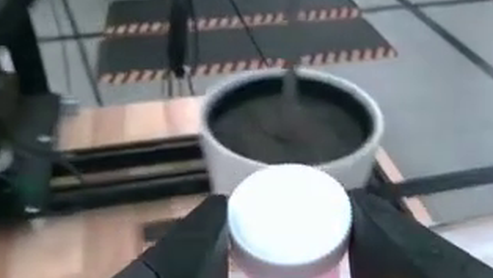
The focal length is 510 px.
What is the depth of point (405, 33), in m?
2.665
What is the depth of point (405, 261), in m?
0.075
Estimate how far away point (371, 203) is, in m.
0.100
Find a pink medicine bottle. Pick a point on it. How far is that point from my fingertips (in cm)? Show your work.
Where the fingertips would meet: pixel (287, 216), depth ≈ 10.9 cm
Pink medicine bottle: pixel (288, 203), depth ≈ 11.4 cm
Forward = object depth − fingertip depth = 11.4 − 10.9 = 0.5 cm
Right of the fingertips ≈ 0.1 cm
Down from the fingertips ≈ -0.2 cm
Straight-line distance = √(forward² + right² + down²) = √(0.5² + 0.1² + (-0.2)²) = 0.5 cm
